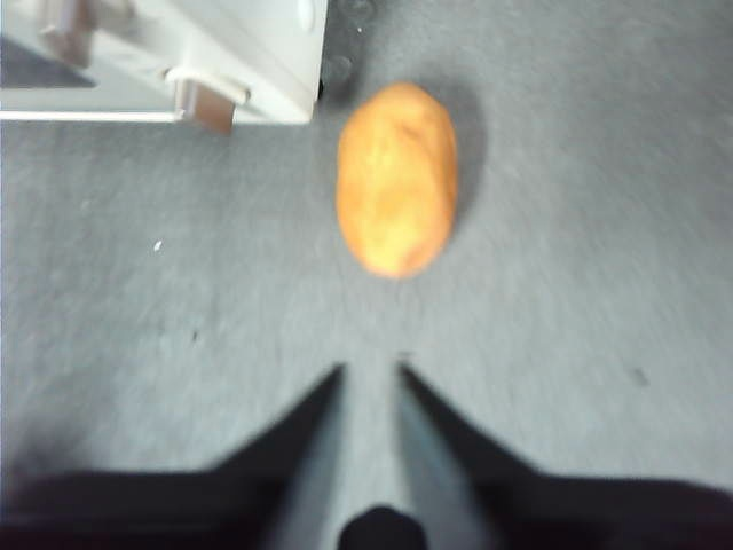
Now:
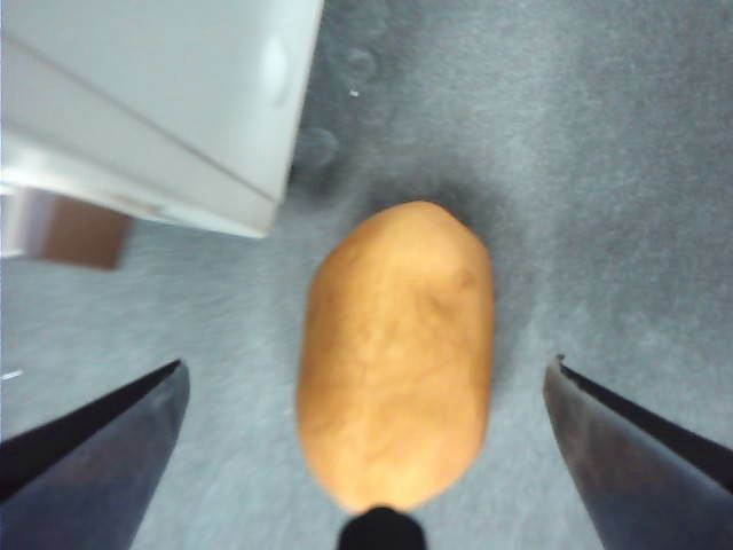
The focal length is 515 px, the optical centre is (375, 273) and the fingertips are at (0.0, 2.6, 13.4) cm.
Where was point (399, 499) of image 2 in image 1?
[397, 241]
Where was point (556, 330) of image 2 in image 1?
[501, 165]
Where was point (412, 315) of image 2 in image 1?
[394, 138]
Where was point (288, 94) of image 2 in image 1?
[315, 26]
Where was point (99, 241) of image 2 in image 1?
[221, 116]
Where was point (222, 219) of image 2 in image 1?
[284, 97]
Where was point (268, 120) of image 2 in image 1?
[305, 41]
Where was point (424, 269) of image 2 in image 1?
[400, 113]
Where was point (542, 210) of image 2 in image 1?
[488, 88]
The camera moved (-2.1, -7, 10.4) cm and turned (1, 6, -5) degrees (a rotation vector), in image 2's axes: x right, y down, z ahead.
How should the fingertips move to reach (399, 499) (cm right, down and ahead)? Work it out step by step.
In image 1: (397, 241)
Lens distortion: small
Without the rotation = (397, 241) rotated by (-1, -6, 5) degrees = (345, 250)
Disparity in y = 250 − 499 = -249 px
Pixels from centre = 250 − 273 = -23 px
Depth = (focal length × move down − pixels from centre × move ahead) / disparity = (515 × (-7) − (-23) × 10.4) / (-249) = (-3605 − (-239.2)) / (-249) = -3365.8 / (-249) = 13.5 cm
Right of the camera = (x − centre x) × depth / focal length = (399 − 375) × 13.5 / 515 = 0.6 cm
Down from the camera = (y − centre y) × depth / focal length = (499 − 273) × 13.5 / 515 = 5.9 cm
Offset = (right, down, depth) − fingertips = (0.6, 5.9, 13.5) − (0.0, 2.6, 13.4) = (0.6, 3.3, 0.1) cm
Is that point where the fingertips would close? no
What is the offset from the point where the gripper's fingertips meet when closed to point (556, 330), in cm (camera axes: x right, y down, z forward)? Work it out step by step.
In image 1: (501, 165)
Lens distortion: small
Without the rotation = (501, 165) rotated by (-1, -6, 5) degrees = (453, 185)
Disparity in y = 185 − 330 = -145 px
Pixels from centre = 185 − 273 = -88 px
Depth = (focal length × move down − pixels from centre × move ahead) / disparity = (515 × (-7) − (-88) × 10.4) / (-145) = (-3605 − (-915.2)) / (-145) = -2689.8 / (-145) = 18.6 cm
Right of the camera = (x − centre x) × depth / focal length = (556 − 375) × 18.6 / 515 = 6.5 cm
Down from the camera = (y − centre y) × depth / focal length = (330 − 273) × 18.6 / 515 = 2.1 cm
Offset = (right, down, depth) − fingertips = (6.5, 2.1, 18.6) − (0.0, 2.6, 13.4) = (6.5, -0.5, 5.2) cm
Is that point where the fingertips would close? no
